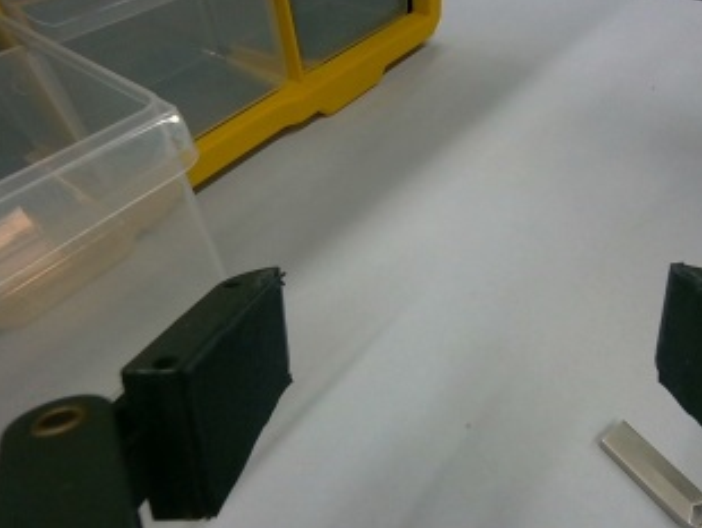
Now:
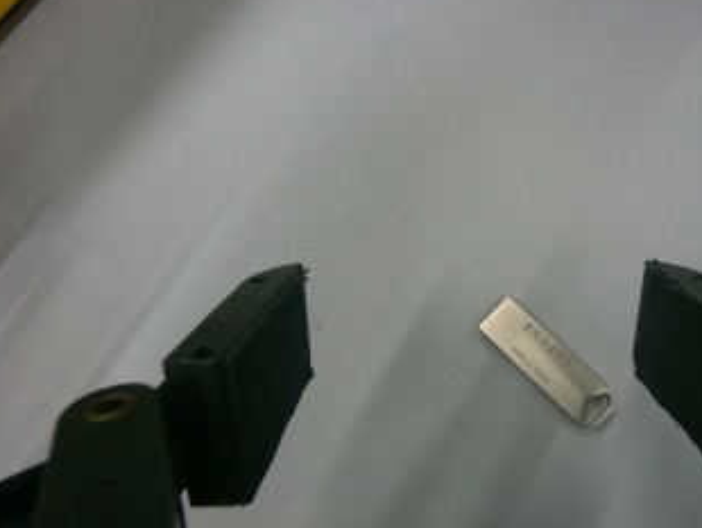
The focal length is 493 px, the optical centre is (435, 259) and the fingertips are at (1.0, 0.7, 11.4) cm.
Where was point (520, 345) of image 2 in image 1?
[636, 458]
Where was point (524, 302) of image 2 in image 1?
[635, 425]
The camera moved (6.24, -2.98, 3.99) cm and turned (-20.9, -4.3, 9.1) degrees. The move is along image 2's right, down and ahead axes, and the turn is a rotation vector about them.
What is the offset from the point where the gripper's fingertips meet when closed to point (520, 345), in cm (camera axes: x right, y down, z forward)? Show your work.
In image 1: (636, 458)
Lens distortion: small
With the camera's turn undone = (636, 458) rotated by (20.9, 4.3, -9.1) degrees = (681, 237)
Disparity in x = 681 - 520 = 161 px
Pixels from centre = 681 - 435 = 246 px
Depth = (focal length * move right - pixels from centre * move ahead) / disparity = (493 * 6.24 - 246 * 3.99) / 161 = (3076.32 - 981.54) / 161 = 2094.78 / 161 = 13.0 cm
Right of the camera = (x - centre x) * depth / focal length = (520 - 435) * 13.0 / 493 = 2.2 cm
Down from the camera = (y - centre y) * depth / focal length = (345 - 259) * 13.0 / 493 = 2.3 cm
Offset = (right, down, depth) - fingertips = (2.2, 2.3, 13.0) - (1.0, 0.7, 11.4) = (1.2, 1.6, 1.6) cm
Between the fingers? no
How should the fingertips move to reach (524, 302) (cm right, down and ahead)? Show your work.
In image 1: (635, 425)
Lens distortion: small
With the camera's turn undone = (635, 425) rotated by (20.9, 4.3, -9.1) degrees = (680, 206)
Disparity in x = 680 - 524 = 156 px
Pixels from centre = 680 - 435 = 245 px
Depth = (focal length * move right - pixels from centre * move ahead) / disparity = (493 * 6.24 - 245 * 3.99) / 156 = (3076.32 - 977.55) / 156 = 2098.77 / 156 = 13.5 cm
Right of the camera = (x - centre x) * depth / focal length = (524 - 435) * 13.5 / 493 = 2.4 cm
Down from the camera = (y - centre y) * depth / focal length = (302 - 259) * 13.5 / 493 = 1.2 cm
Offset = (right, down, depth) - fingertips = (2.4, 1.2, 13.5) - (1.0, 0.7, 11.4) = (1.4, 0.5, 2.1) cm
Between the fingers? no
